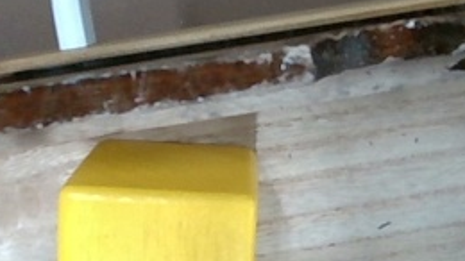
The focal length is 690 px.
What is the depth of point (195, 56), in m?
0.140
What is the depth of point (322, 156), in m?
0.208
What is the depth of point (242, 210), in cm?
15.8
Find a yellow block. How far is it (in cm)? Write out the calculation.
Pixel: (156, 217)
Opposite edges: (57, 253), (252, 260)
Span in pixels = √((252 - 57)² + (260 - 253)²) = 195 px
True span ≈ 4.4 cm
Distance = focal length × true span / span in pixels = 690 × 4.4 / 195 = 15.6 cm
